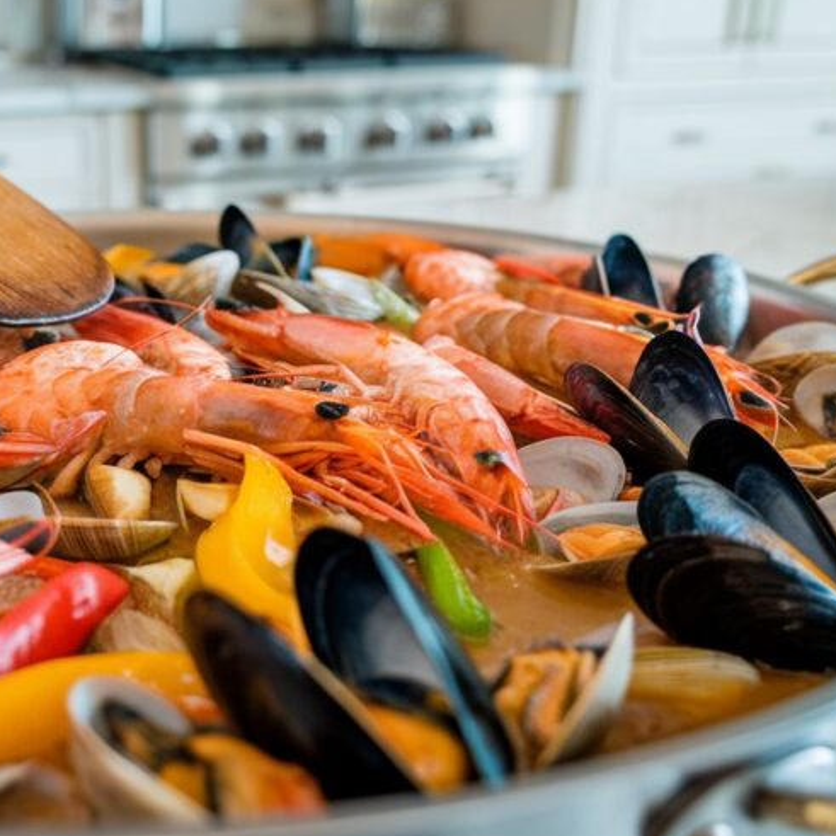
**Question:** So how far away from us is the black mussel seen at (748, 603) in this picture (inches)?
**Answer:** 11.8 inches

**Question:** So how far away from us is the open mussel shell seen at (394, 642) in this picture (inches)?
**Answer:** 11.1 inches

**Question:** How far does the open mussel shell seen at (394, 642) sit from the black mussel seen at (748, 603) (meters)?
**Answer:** 0.081 meters

